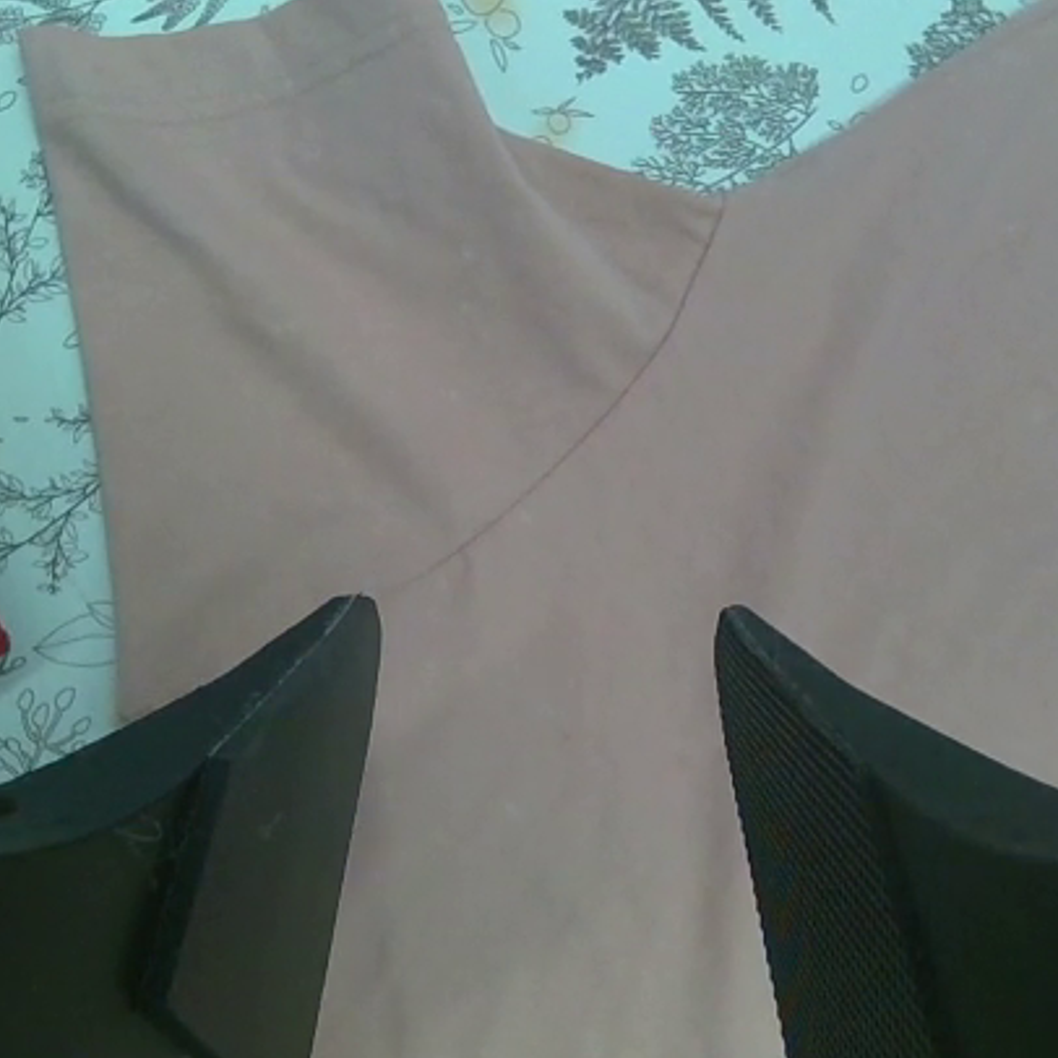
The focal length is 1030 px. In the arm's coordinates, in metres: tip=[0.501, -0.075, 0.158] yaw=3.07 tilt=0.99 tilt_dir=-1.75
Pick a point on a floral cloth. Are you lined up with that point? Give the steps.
Floral cloth: at (681, 22)
Where the gripper would land if lowered vertically: (465, 613)
Gap right in the picture ≈ 0.061 m
Gap up in the picture ≈ 0.178 m
Picture right, in the arm's axes = (cos(yaw), sin(yaw)) = (cos(3.07), sin(3.07)) = (-0.997, 0.072)
Picture up, in the arm's axes = (-sin(yaw), cos(yaw)) = (-0.072, -0.997)
Move = gap right × picture right + gap up × picture up = 0.061 × (-0.997, 0.072) + 0.178 × (-0.072, -0.997) = (-0.074, -0.173) m
Target = tip + move = (0.501, -0.075) + (-0.074, -0.173) = (0.427, -0.248) m
Distance to move = √((-0.074)² + (-0.173)²) = 0.188 m
Lined up (within 0.02 m)? 0.188 ≥ 0.02, so no
